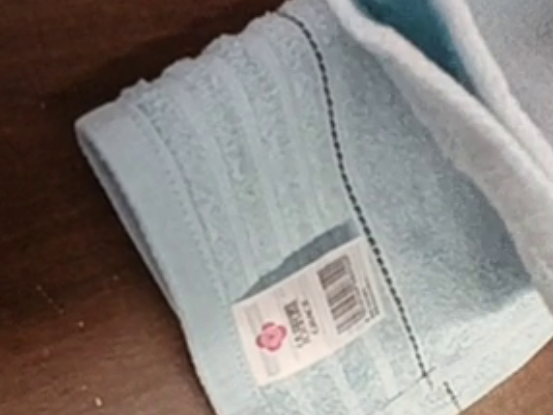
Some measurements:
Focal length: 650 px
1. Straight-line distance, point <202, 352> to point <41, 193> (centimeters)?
6.6
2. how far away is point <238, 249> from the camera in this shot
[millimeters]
183
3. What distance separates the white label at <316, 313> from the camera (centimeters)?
19.8
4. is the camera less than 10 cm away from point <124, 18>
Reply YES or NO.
NO
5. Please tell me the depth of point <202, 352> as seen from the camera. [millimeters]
181
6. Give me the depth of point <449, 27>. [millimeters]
119
